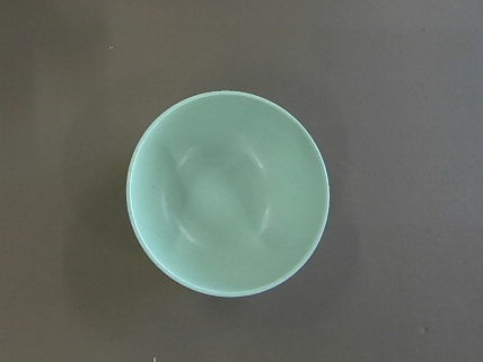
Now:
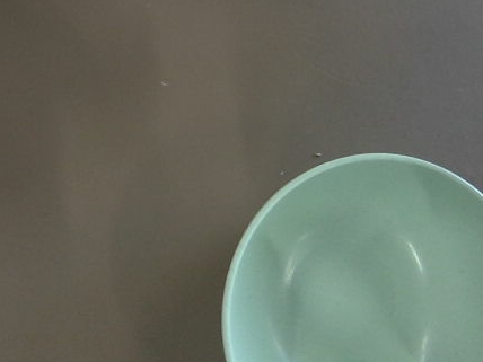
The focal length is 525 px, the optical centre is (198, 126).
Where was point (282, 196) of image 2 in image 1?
[171, 111]
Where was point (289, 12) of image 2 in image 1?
[200, 9]
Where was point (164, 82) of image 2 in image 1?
[109, 46]
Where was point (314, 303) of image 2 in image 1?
[195, 199]
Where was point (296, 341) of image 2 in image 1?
[180, 222]
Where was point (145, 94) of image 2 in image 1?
[95, 52]
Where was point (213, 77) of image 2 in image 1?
[143, 46]
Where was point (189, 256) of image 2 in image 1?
[114, 161]
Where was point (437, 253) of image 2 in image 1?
[277, 168]
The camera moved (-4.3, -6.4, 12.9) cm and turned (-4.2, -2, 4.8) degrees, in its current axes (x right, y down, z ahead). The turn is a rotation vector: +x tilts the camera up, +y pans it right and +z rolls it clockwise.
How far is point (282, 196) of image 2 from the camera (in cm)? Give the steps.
In image 1: (171, 111)
Lens distortion: small
Corrected for the turn = (171, 111) rotated by (4.2, 2, -4.8) degrees = (186, 74)
Disparity in y = 74 - 196 = -122 px
Pixels from centre = 74 - 126 = -52 px
Depth = (focal length * move down - pixels from centre * move ahead) / disparity = (525 * (-6.4) - (-52) * 12.9) / (-122) = (-3360 - (-670.8)) / (-122) = -2689.2 / (-122) = 22.0 cm
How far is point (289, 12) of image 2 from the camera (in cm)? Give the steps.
In image 1: (200, 9)
Lens distortion: small
Corrected for the turn = (200, 9) rotated by (4.2, 2, -4.8) degrees = (207, -33)
Disparity in x = 207 - 289 = -82 px
Pixels from centre = 207 - 198 = 9 px
Depth = (focal length * move right - pixels from centre * move ahead) / disparity = (525 * (-4.3) - 9 * 12.9) / (-82) = (-2257.5 - 116.1) / (-82) = -2373.6 / (-82) = 28.9 cm
